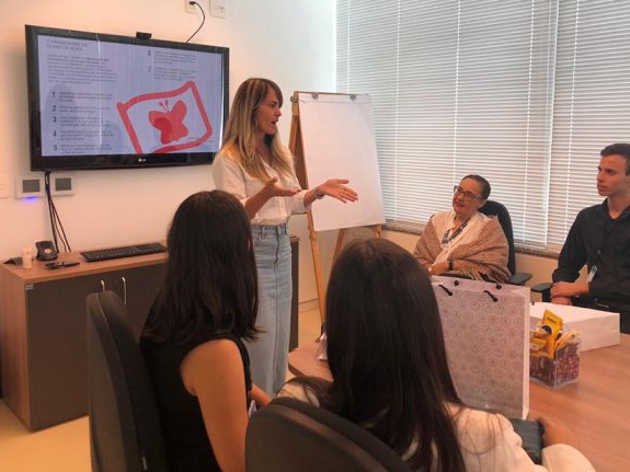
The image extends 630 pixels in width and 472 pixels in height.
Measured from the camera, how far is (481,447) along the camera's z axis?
0.97m

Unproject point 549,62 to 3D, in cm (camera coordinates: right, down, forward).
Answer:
(131, -97, 341)

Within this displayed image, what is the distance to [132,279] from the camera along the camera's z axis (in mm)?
3127

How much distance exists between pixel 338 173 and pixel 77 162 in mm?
1649

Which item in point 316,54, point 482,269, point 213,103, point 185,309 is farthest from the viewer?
point 316,54

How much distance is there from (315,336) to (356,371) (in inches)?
128

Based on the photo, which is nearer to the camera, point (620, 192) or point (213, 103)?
point (620, 192)

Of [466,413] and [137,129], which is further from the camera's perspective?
[137,129]

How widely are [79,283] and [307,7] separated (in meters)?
2.68

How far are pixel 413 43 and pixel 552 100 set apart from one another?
3.79 feet

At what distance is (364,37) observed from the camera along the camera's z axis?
4540 mm

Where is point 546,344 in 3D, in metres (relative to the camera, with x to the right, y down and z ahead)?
(0.62, 0.29, 1.63)

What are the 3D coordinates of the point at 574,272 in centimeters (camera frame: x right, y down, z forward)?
(133, 19, 313)

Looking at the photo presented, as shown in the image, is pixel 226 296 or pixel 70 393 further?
pixel 70 393

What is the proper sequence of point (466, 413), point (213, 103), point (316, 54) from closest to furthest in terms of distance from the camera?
1. point (466, 413)
2. point (213, 103)
3. point (316, 54)

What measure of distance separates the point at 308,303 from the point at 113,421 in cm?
347

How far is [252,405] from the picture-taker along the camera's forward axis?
1.47 metres

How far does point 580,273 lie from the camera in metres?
3.27

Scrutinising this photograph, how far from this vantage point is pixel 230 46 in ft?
13.3

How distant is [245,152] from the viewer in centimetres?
258

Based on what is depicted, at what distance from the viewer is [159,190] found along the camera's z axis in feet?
12.5

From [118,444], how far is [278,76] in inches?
136

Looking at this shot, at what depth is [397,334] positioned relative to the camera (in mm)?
956
